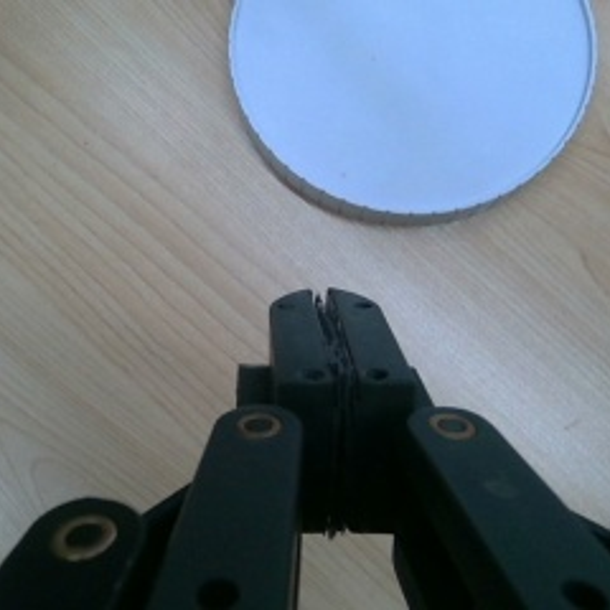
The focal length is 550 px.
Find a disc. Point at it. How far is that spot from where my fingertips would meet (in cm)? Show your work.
Where the fingertips would meet: pixel (317, 336), depth ≈ 11.2 cm
Disc: pixel (415, 97), depth ≈ 25.3 cm
Ahead = object depth − fingertip depth = 25.3 − 11.2 = 14.1 cm
Right of the fingertips ≈ 5.6 cm
Down from the fingertips ≈ -10.1 cm
Straight-line distance = √(ahead² + right² + down²) = √(14.1² + 5.6² + (-10.1)²) = 18.2 cm
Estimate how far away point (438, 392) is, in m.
0.244
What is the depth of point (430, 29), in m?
0.259
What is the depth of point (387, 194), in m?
0.244
